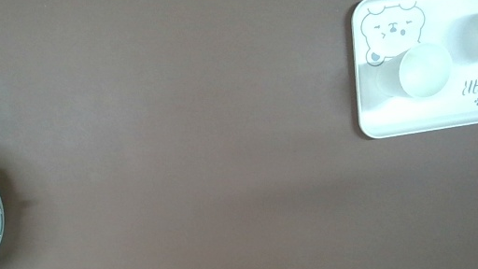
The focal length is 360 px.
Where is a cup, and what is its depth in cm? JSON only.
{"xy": [423, 69], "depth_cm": 53.1}
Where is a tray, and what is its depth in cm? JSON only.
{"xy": [411, 120], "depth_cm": 59.8}
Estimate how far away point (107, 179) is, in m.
0.606
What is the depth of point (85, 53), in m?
0.573
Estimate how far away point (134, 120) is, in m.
0.592
